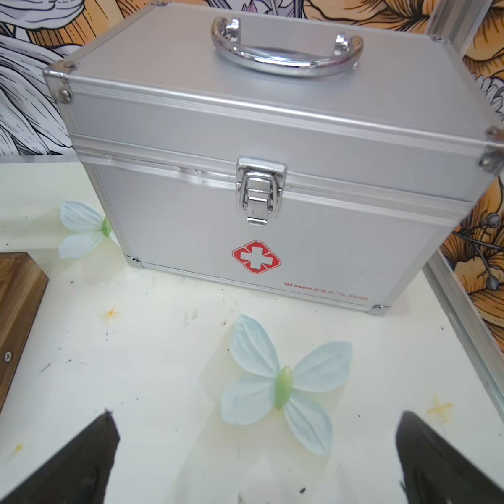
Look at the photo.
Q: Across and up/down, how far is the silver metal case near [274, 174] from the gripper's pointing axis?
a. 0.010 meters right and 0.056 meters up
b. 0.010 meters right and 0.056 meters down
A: a.
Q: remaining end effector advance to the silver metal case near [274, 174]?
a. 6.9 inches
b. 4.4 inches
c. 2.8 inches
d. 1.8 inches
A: b.
